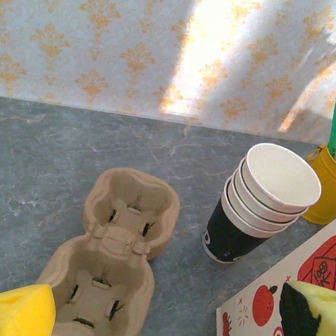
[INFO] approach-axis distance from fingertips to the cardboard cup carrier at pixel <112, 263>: 18 centimetres
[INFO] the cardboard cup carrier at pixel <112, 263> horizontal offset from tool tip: Left by 6 centimetres
